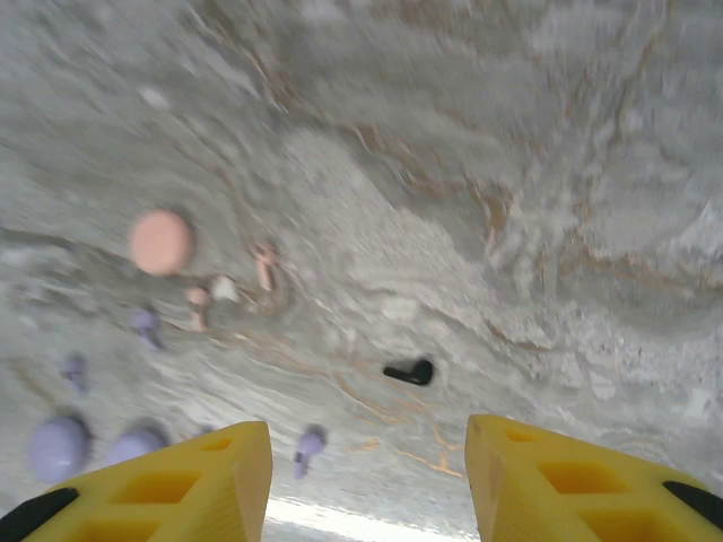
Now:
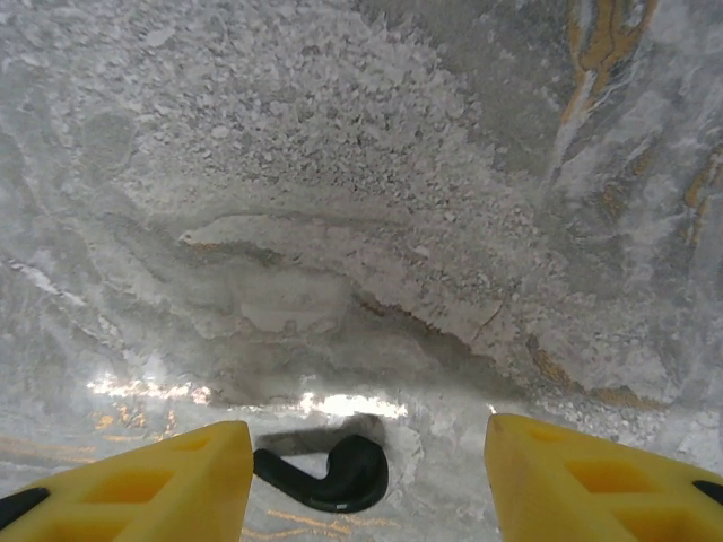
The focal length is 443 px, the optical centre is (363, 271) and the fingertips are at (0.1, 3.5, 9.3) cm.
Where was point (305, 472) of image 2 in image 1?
[403, 372]
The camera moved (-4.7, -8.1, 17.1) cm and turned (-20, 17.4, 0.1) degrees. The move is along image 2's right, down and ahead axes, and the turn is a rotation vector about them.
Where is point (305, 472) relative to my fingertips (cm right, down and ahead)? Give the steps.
Same point in image 1: (403, 372)
Lens distortion: small
Without the rotation = (403, 372) rotated by (20, -17.4, -0.1) degrees = (266, 215)
Parallax in y = 215 − 472 = -257 px
Pixels from centre = 215 − 271 = -56 px
Depth = (focal length × move down − pixels from centre × move ahead) / parallax = (443 × (-8.1) − (-56) × 17.1) / (-257) = (-3588.3 − (-957.6)) / (-257) = -2630.7 / (-257) = 10.2 cm
Right of the camera = (x − centre x) × depth / focal length = (305 − 363) × 10.2 / 443 = -1.3 cm
Down from the camera = (y − centre y) × depth / focal length = (472 − 271) × 10.2 / 443 = 4.6 cm
From the fingertips = (right, down, depth) − fingertips = (-1.3, 4.6, 10.2) − (0.1, 3.5, 9.3) = (-1.4, 1.1, 0.9) cm
If I closed now, would that point be between the fingertips? maybe
